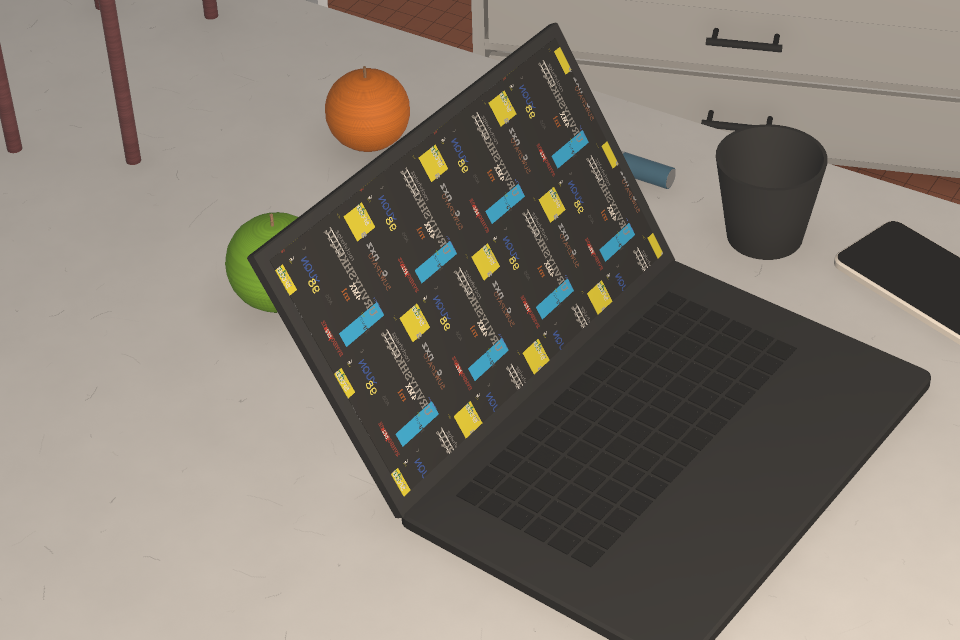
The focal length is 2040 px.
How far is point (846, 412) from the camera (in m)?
1.437
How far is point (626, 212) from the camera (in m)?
1.539
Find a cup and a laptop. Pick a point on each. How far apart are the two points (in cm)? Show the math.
Cup: pixel (769, 210), depth ≈ 154.2 cm
Laptop: pixel (570, 365), depth ≈ 148.1 cm
Difference across the image ≈ 19.2 cm
Depth difference = 154.2 - 148.1 = 6.1 cm
Total distance = √(difference across the image² + depth difference²) = √(19.2² + 6.1²) = 20.1 cm
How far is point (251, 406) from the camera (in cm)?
147.4
